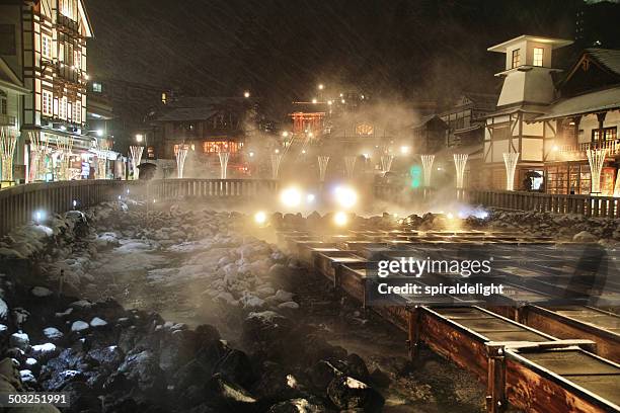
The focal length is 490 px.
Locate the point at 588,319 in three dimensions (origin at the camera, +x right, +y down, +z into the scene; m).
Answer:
(4.66, 1.89, 8.18)

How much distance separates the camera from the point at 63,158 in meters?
37.8

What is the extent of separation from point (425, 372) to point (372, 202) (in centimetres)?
3080

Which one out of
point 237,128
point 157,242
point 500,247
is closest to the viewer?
point 500,247

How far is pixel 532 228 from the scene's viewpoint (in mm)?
22812

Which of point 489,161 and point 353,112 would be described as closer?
point 489,161

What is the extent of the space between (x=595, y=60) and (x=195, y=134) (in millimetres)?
43792

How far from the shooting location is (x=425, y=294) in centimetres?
991

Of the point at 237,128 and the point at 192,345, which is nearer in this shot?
the point at 192,345

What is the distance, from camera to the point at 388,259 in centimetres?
1322

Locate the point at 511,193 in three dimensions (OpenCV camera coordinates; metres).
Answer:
(11.03, -0.69, 26.78)

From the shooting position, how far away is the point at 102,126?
54.1m

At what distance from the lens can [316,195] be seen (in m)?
40.3

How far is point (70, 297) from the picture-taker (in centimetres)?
1088

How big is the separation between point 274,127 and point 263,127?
586 centimetres

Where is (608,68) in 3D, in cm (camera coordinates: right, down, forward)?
(1933, -896, 3164)

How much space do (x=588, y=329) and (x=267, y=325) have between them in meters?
5.66

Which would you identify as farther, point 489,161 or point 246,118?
point 246,118

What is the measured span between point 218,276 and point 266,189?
2310cm

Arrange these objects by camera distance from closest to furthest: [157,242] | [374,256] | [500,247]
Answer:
[374,256]
[500,247]
[157,242]

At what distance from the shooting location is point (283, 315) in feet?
38.5

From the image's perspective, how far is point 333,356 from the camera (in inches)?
318

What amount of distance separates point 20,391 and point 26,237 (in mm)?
9337
